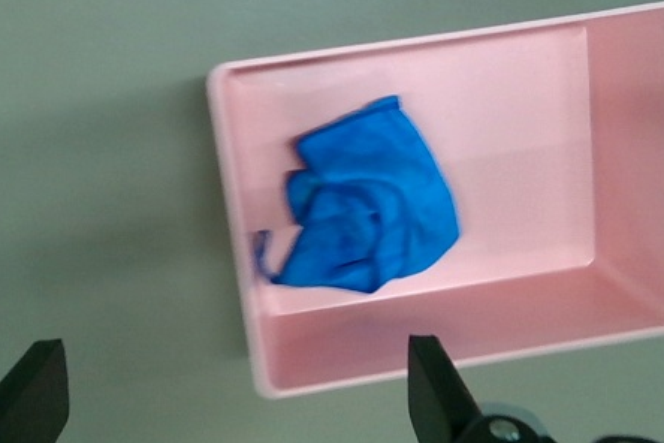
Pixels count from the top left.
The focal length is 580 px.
[request] In the direction the fingers point, how far is the pink bin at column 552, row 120 ahead of the jaws in millimeters? Leave out the unit.
[reply] 335
[request] Before grasping the pink bin, should you move the gripper right? True or false?
[reply] true
[request] Up-down offset from the TCP line to the pink bin, per the wrist camera in millimeters?
[reply] up: 35
